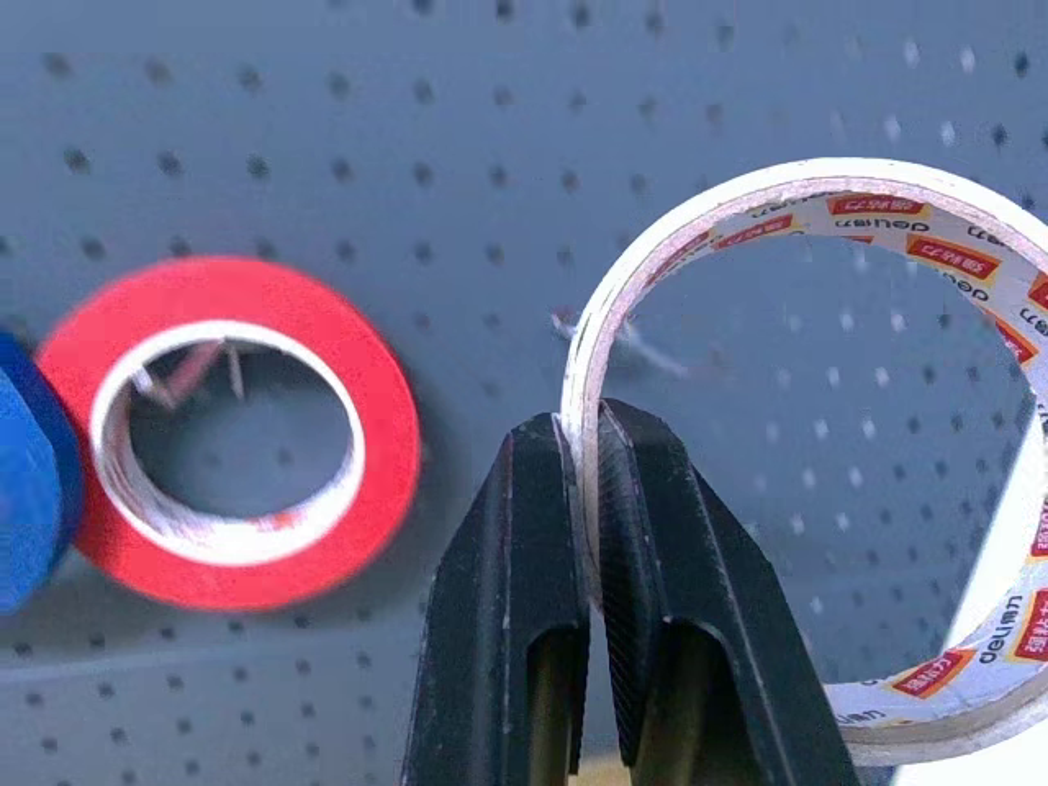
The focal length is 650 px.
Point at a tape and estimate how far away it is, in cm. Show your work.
Pixel: (180, 555)
Edges: (200, 258), (273, 606)
Span in the image = sqrt((273 - 200)**2 + (606 - 258)**2) = 356 px
Physical span ~ 11.5 cm
Depth = focal length * physical span / span in the image = 650 * 11.5 / 356 = 21.0 cm
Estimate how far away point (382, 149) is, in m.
0.195
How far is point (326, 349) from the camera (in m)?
0.193
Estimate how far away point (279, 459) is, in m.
0.212
